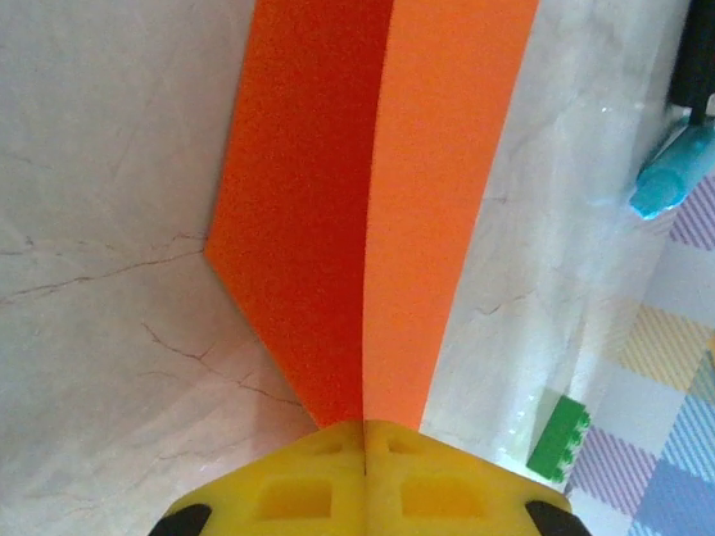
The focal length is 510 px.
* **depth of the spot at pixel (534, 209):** 22 centimeters
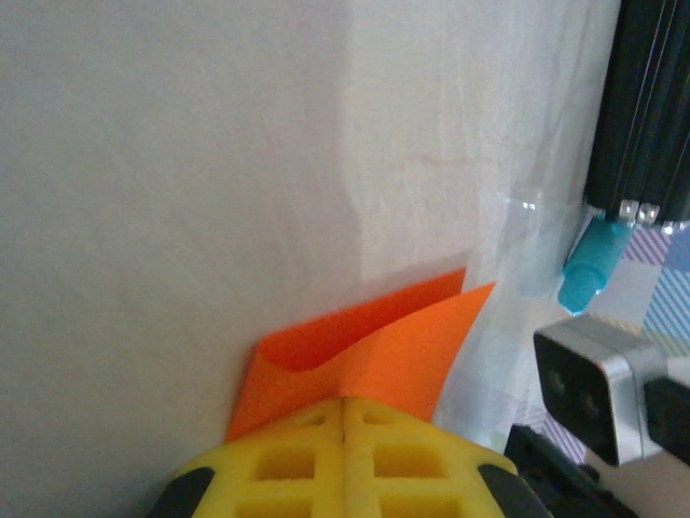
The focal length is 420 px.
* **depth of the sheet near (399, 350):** 11 centimeters
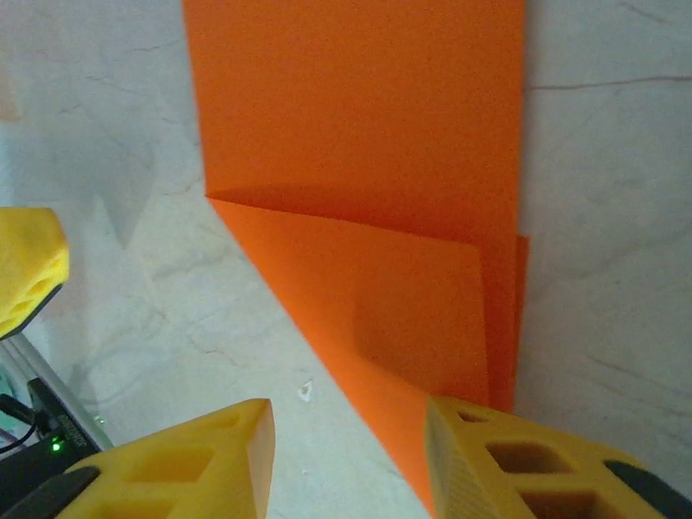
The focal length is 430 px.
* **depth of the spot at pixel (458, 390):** 10 centimeters
